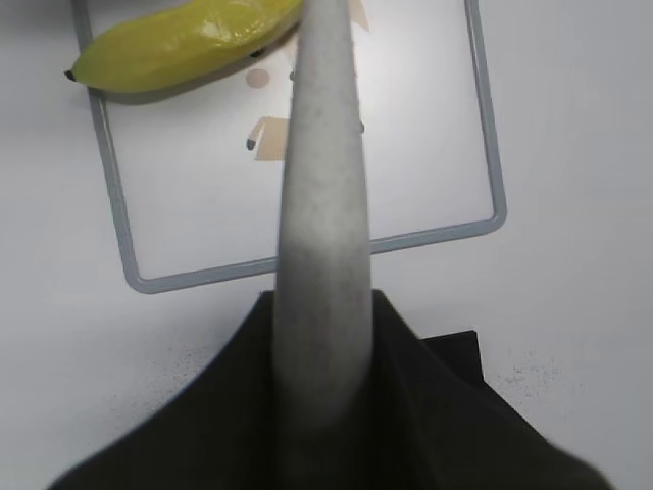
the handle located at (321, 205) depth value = 9.0 centimeters
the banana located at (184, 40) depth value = 24.9 centimeters
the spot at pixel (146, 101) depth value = 27.9 centimeters
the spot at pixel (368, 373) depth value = 9.1 centimeters
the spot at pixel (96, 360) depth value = 29.3 centimeters
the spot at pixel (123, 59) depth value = 25.0 centimeters
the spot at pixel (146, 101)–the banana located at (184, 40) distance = 4.8 centimeters
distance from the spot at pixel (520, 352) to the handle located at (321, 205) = 25.6 centimeters
